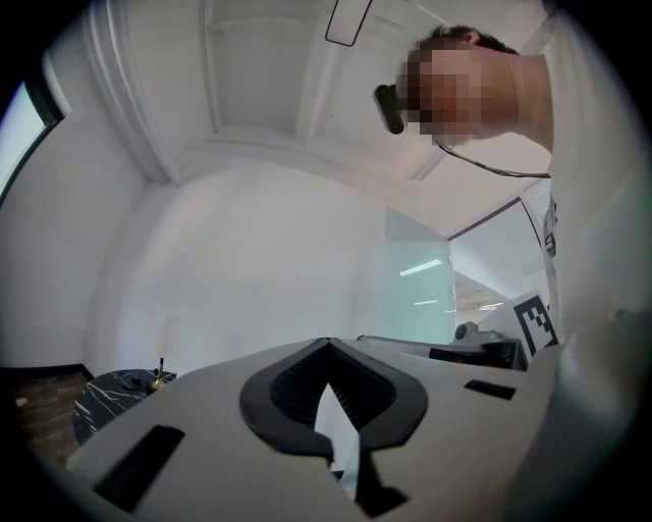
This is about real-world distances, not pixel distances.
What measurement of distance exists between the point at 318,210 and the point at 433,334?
1.440 m

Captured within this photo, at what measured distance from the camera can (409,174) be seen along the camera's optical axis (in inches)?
78.20

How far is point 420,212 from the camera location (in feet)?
6.081

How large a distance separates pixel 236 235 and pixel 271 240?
0.259 m

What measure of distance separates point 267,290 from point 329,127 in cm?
205.7

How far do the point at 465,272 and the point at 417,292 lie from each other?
3.711ft

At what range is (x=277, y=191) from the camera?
1.197m

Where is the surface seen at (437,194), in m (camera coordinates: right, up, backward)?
(1.575, 0.971, -1.813)

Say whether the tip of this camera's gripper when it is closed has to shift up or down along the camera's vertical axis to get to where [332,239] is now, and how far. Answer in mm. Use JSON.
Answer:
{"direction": "up", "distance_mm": 230}

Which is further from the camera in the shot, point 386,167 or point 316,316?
point 386,167

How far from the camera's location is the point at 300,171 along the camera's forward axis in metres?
1.327

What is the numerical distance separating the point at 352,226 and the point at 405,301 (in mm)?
740

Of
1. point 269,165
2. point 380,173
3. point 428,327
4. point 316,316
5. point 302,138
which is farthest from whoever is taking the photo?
point 380,173

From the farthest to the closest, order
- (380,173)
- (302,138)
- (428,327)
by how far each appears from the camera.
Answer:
1. (380,173)
2. (302,138)
3. (428,327)

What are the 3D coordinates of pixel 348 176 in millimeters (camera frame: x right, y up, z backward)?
(264, 1036, -1715)

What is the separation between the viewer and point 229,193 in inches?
42.96

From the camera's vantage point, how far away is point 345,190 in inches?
53.78

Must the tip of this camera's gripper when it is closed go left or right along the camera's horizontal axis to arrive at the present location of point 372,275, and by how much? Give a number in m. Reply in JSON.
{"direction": "right", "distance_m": 0.335}

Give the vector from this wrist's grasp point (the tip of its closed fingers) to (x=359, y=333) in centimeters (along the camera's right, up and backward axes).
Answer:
(21.0, -43.7, -87.2)

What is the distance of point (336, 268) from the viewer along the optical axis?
1.091 metres

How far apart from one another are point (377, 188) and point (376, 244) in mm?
989

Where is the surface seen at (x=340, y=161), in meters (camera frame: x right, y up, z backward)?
(0.169, 1.248, -1.703)

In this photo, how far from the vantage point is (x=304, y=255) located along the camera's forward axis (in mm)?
1068

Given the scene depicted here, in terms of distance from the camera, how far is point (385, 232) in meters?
1.290

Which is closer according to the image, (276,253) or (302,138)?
(276,253)

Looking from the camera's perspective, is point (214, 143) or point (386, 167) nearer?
point (214, 143)

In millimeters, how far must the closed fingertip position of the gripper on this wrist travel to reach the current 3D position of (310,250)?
999
